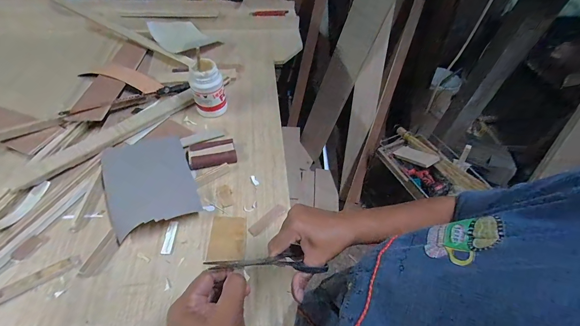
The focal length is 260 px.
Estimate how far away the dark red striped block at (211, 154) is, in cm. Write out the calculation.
Edges: (186, 158), (235, 150)
Actual span ≈ 11.3 cm
Apparent span = sqrt((235 - 186)^2 + (158 - 150)^2) = 50 px
Depth = focal length * actual span / apparent span = 260 * 11.3 / 50 = 58.8 cm
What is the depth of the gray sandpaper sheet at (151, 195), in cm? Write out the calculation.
Edges: (106, 206), (192, 175)
Actual span ≈ 19.5 cm
Apparent span = sqrt((192 - 106)^2 + (206 - 175)^2) = 91 px
Depth = focal length * actual span / apparent span = 260 * 19.5 / 91 = 55.7 cm
